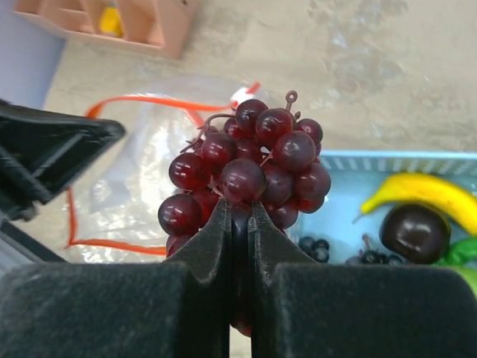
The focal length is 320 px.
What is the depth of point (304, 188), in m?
0.152
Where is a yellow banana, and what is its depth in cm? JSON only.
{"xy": [472, 214], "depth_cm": 31.0}
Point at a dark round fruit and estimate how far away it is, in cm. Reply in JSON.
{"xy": [415, 232], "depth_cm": 30.9}
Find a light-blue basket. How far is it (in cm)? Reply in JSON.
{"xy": [357, 171], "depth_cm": 37.9}
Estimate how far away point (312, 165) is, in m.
0.154
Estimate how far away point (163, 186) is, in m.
0.500
